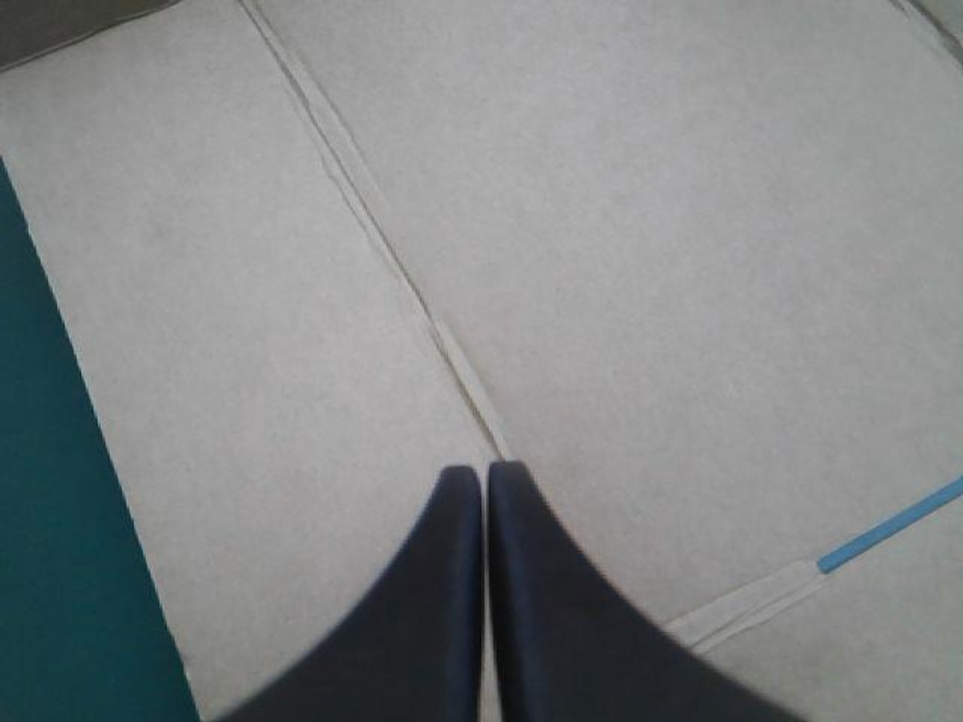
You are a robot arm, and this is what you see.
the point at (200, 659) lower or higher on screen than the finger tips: Lower.
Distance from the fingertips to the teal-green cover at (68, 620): 17.6 cm.
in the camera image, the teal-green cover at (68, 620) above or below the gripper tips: Below.
